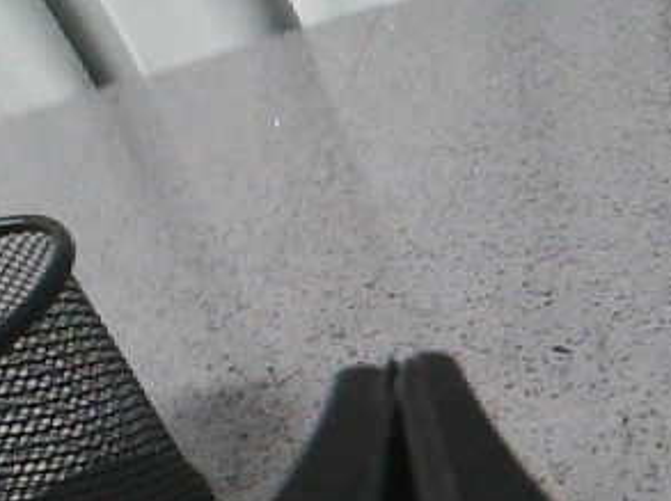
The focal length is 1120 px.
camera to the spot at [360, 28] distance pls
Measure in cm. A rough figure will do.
65 cm
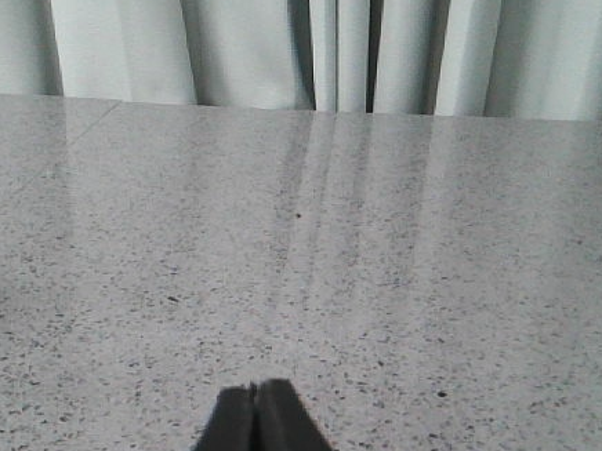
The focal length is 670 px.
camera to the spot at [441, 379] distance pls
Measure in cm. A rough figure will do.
26 cm
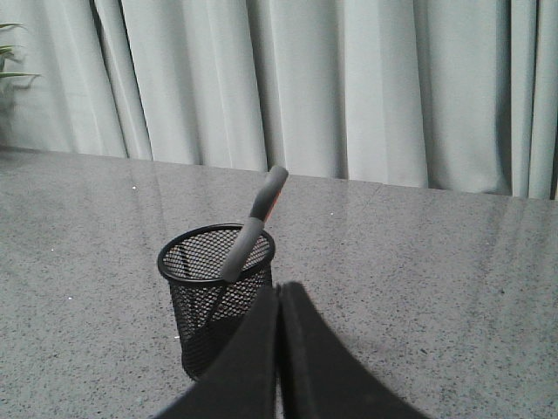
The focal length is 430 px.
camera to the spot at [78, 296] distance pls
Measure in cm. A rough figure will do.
45 cm
